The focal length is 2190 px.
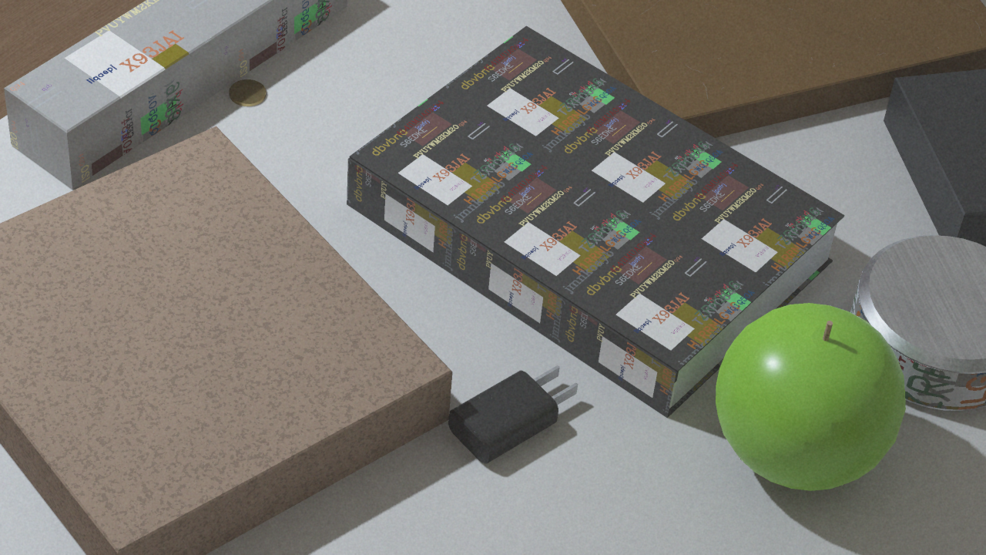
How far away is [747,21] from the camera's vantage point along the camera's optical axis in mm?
1149

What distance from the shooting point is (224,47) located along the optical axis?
109.6 cm

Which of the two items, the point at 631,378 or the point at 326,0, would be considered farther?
the point at 326,0

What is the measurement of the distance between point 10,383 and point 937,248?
16.78 inches

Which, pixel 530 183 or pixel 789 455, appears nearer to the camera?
pixel 789 455

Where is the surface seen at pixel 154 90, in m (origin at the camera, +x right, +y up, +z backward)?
(-0.165, 0.091, -1.069)

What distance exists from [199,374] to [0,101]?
1117mm

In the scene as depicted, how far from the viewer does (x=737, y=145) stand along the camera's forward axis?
43.84 inches

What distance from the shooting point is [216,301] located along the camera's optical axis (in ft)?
3.18

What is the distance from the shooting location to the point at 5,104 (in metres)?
1.99

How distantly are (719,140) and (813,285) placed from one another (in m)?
0.09

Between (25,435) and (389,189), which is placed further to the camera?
(389,189)

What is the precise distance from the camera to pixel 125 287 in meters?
0.97

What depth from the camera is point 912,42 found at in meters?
1.15

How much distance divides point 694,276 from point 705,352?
1.50 inches

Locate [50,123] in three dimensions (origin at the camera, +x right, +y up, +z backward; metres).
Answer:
(-0.209, 0.073, -1.038)

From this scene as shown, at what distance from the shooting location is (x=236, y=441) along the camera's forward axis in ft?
3.01
